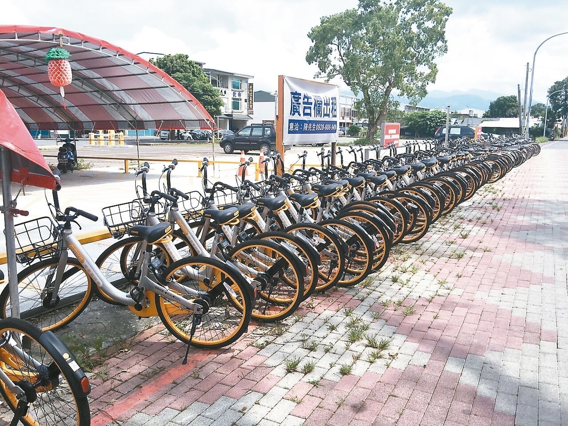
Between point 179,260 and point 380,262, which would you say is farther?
point 380,262

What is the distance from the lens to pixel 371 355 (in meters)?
3.27

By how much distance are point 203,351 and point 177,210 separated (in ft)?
3.62

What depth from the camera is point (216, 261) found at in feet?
10.5

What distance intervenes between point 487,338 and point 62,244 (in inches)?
125

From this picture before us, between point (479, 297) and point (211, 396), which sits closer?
point (211, 396)

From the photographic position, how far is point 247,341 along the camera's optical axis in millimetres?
3480

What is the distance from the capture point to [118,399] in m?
2.76

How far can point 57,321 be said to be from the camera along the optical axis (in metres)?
3.65

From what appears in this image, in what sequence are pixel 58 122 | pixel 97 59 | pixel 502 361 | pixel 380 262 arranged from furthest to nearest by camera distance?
pixel 58 122
pixel 97 59
pixel 380 262
pixel 502 361

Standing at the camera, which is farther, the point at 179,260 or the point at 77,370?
the point at 179,260

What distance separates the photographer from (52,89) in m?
13.5

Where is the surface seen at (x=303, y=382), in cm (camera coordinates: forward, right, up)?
(294, 12, -106)

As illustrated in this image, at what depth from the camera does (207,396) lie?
2.78m

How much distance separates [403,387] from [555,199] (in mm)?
8991

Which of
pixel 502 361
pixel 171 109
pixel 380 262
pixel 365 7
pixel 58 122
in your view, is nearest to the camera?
pixel 502 361

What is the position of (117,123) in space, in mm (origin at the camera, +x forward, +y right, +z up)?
(14430, -5124, 2746)

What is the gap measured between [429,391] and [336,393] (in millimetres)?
564

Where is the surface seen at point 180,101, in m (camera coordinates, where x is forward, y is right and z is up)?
(11.90, -2.61, 2.81)

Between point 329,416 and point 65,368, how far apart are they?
54.7 inches

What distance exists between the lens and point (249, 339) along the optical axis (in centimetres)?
353

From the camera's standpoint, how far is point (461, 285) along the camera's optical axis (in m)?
4.72

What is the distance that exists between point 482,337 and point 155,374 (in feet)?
7.83
